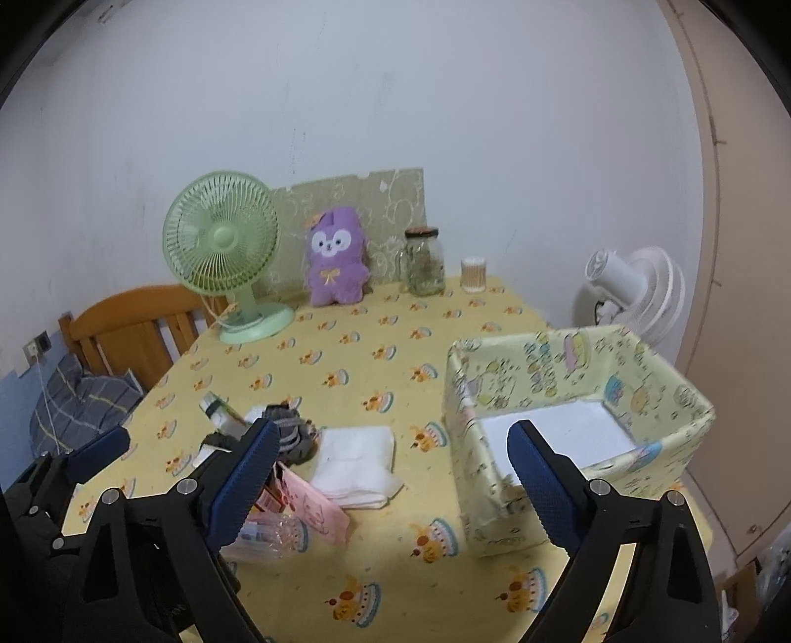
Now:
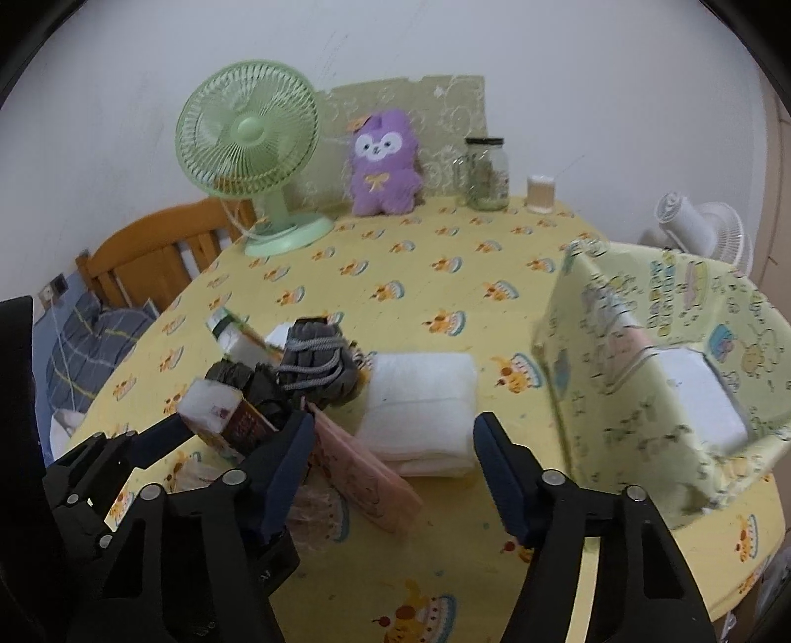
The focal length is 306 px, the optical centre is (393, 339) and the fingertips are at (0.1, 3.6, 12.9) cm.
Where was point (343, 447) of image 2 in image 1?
[300, 487]
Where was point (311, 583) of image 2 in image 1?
[283, 579]
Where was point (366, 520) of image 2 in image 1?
[318, 536]
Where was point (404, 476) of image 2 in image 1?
[342, 507]
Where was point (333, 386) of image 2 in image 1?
[294, 451]
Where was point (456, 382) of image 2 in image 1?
[376, 446]
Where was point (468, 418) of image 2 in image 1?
[383, 469]
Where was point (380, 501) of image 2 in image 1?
[325, 522]
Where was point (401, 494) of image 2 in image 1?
[339, 517]
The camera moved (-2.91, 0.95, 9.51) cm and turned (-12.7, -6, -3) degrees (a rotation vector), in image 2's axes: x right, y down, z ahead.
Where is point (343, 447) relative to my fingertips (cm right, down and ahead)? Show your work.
In image 1: (300, 487)
Lens distortion: too large to triangulate
Estimated depth ≈ 14.5 cm
Right of the camera ≈ -2.5 cm
Down from the camera ≈ 5.4 cm
Offset = (right, down, depth) - fingertips = (-2.5, 5.4, 14.5) - (0.1, 3.6, 12.9) = (-2.6, 1.8, 1.6) cm
Between the fingers? no
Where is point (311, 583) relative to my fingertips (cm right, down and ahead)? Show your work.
In image 1: (283, 579)
Lens distortion: too large to triangulate
Estimated depth ≈ 11.8 cm
Right of the camera ≈ -4.3 cm
Down from the camera ≈ 12.9 cm
Offset = (right, down, depth) - fingertips = (-4.3, 12.9, 11.8) - (0.1, 3.6, 12.9) = (-4.4, 9.3, -1.1) cm
Between the fingers? no
